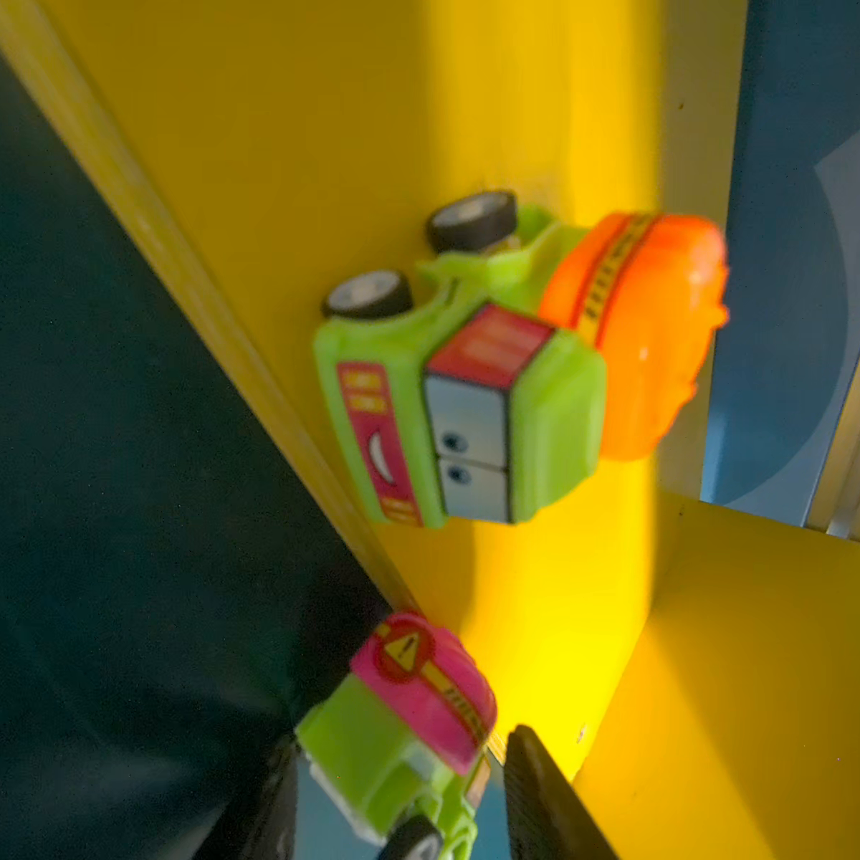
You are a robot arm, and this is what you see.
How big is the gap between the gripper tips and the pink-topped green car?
0.9 inches
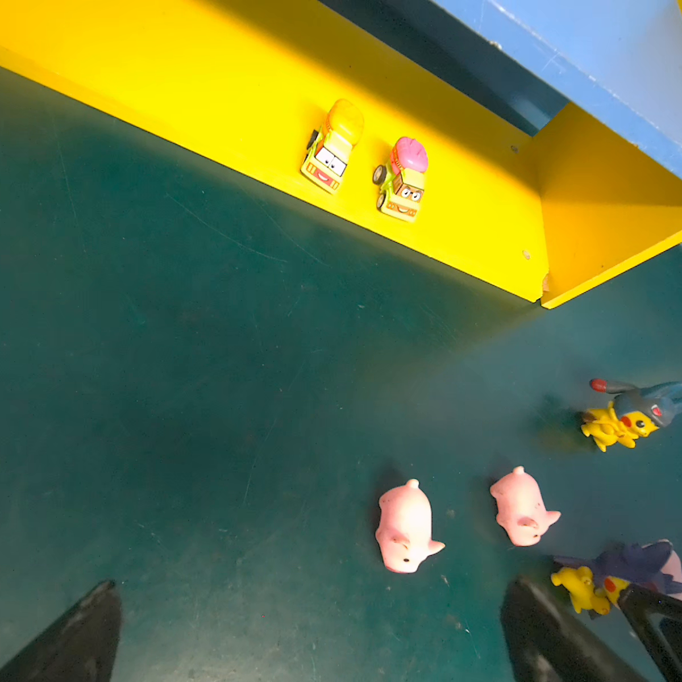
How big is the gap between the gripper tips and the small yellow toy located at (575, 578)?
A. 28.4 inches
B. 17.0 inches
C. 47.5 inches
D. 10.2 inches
D
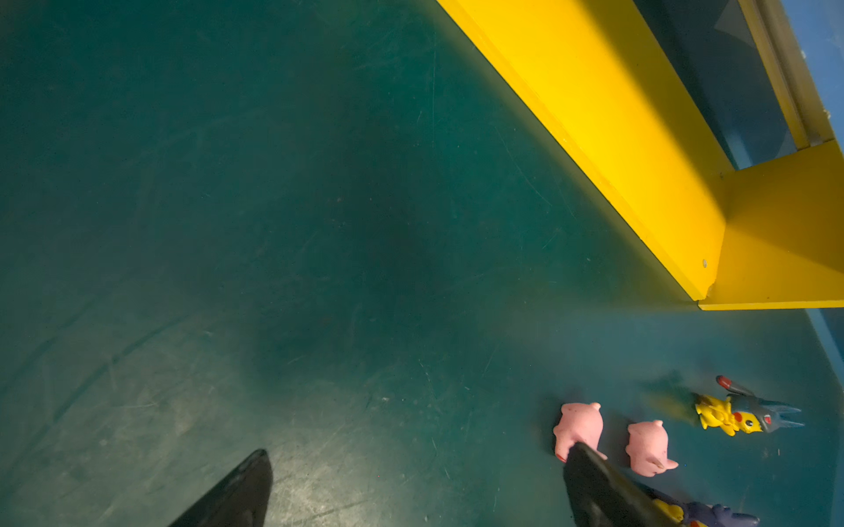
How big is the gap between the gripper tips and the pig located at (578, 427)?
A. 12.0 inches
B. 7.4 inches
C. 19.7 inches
B
